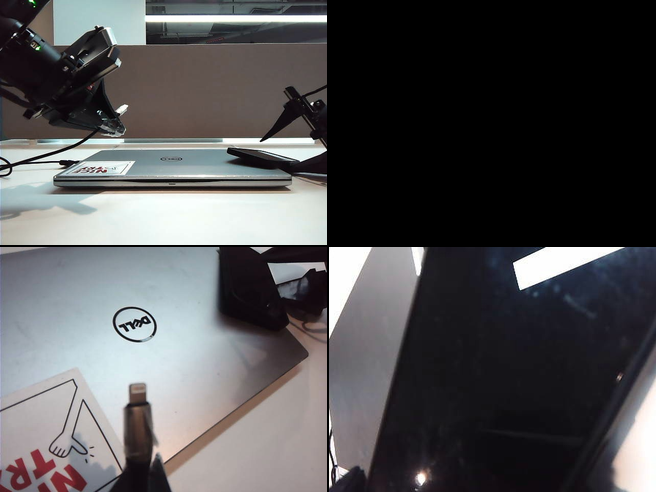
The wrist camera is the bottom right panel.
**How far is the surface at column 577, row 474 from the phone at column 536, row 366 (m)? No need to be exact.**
Somewhere around 0.03 m.

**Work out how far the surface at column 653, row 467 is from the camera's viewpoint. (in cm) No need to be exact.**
The depth is 8 cm.

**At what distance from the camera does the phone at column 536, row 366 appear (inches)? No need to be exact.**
The phone at column 536, row 366 sits about 3 in away.

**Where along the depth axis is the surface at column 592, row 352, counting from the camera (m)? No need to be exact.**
Roughly 0.07 m.

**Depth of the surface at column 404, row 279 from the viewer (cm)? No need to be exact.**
That's 15 cm.

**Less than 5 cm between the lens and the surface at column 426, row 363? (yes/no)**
no

